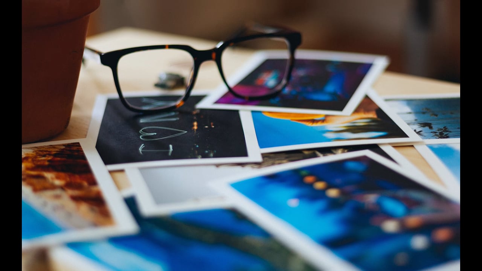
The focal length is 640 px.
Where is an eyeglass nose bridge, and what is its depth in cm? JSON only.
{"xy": [208, 57], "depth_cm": 40.4}
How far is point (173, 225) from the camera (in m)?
0.292
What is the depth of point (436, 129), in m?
0.368
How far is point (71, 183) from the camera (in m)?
0.317
